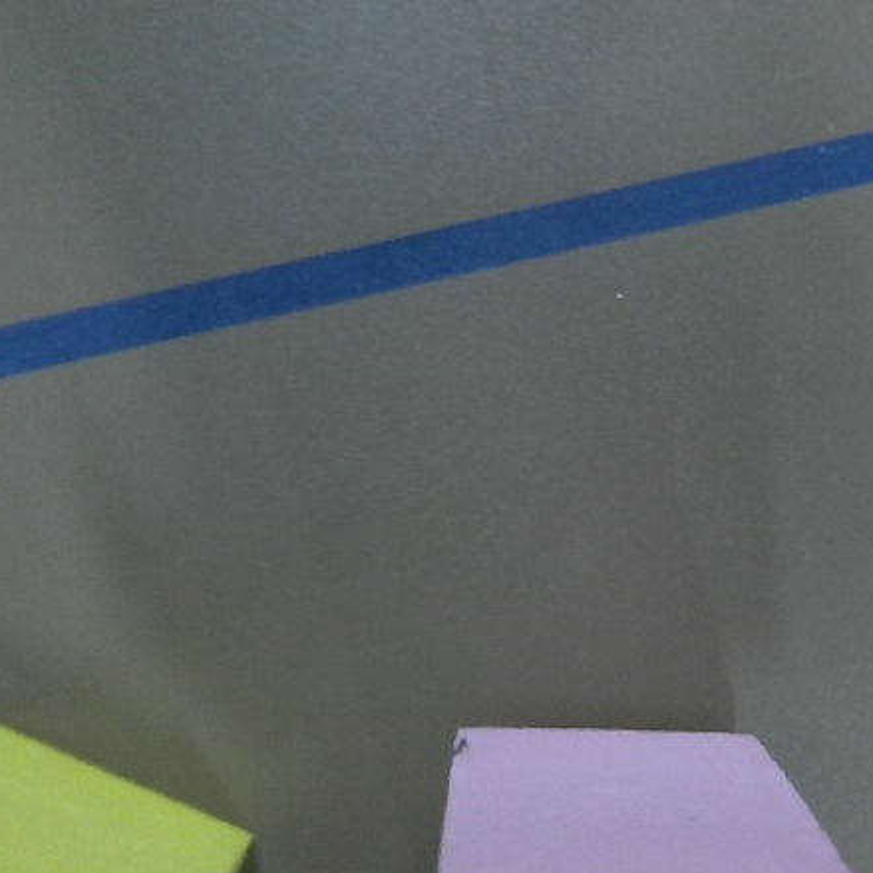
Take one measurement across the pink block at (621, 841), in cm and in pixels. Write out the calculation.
Physical size ≈ 5.9 cm
Endpoints: (442, 841), (828, 841)
Size in pixels = 828 − 442 = 386 px
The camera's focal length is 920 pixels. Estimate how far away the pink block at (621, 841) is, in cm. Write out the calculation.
Distance = focal length × physical size ÷ size in pixels = 920 × 5.9 ÷ 386 = 14.1 cm
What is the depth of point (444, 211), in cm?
18.7
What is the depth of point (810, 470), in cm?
19.3
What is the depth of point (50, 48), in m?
0.182
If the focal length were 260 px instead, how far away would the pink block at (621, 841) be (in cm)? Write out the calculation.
Distance = focal length × physical size ÷ size in pixels = 260 × 5.9 ÷ 386 = 4.0 cm
